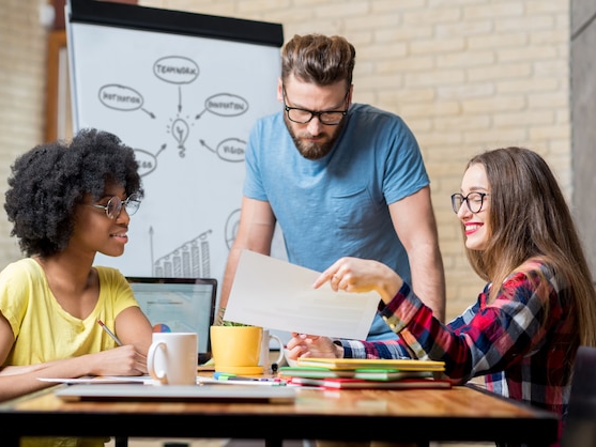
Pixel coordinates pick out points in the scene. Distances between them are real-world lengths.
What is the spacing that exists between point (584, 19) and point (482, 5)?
1.82 ft

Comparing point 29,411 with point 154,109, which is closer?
point 29,411

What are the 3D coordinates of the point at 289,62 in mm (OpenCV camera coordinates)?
(-22, -418, 2203)

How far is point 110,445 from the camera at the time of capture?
4.97 metres

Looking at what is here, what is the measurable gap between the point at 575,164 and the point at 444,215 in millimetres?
689

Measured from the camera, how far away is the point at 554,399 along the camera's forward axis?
1.51 metres

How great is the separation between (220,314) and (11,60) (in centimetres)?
404

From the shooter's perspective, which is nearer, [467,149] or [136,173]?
[136,173]

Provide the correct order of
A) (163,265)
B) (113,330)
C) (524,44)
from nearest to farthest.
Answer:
(113,330) → (163,265) → (524,44)

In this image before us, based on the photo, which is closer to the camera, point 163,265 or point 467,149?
point 163,265

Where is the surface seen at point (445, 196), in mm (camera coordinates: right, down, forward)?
(760, -140, 4368)

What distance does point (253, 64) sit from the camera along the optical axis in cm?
320

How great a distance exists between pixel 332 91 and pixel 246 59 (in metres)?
1.13

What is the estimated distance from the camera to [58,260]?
5.92 feet

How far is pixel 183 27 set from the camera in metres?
3.14

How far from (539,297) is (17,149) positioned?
462 centimetres

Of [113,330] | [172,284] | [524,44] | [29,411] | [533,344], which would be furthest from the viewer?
[524,44]

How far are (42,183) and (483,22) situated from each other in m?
3.10

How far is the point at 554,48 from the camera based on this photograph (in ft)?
14.0

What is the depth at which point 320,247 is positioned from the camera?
2.40m

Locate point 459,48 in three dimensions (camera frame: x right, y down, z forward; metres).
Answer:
(0.84, -0.90, 4.39)

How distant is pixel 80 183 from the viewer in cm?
182

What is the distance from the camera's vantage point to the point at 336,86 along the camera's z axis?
2.14m
